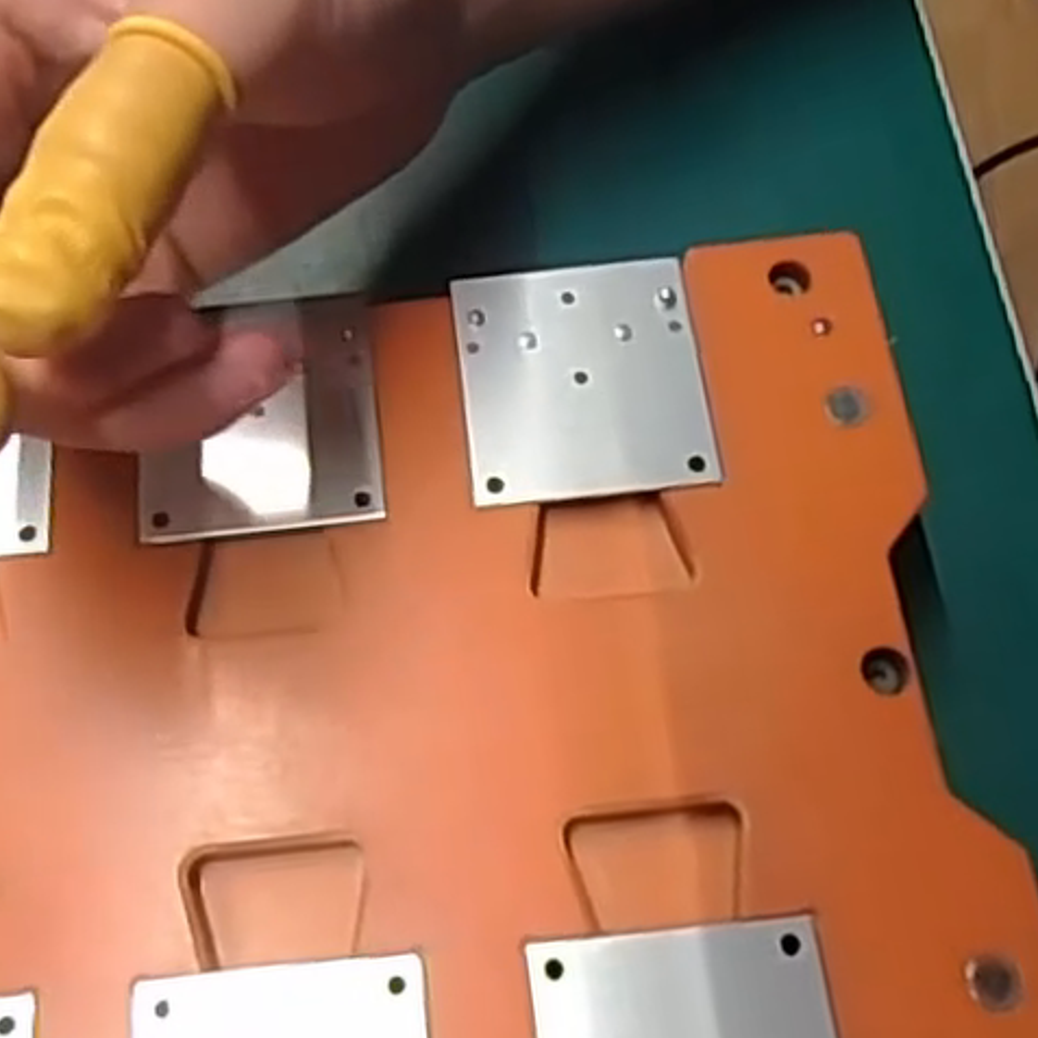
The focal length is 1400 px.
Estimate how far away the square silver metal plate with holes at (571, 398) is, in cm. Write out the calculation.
Opposite edges: (461, 392), (702, 365)
Real size ≈ 4.5 cm
Size in pixels = √((702 - 461)² + (392 - 365)²) = 243 px
Distance from the camera = focal length · real size / size in pixels = 1400 · 4.5 / 243 = 25.9 cm
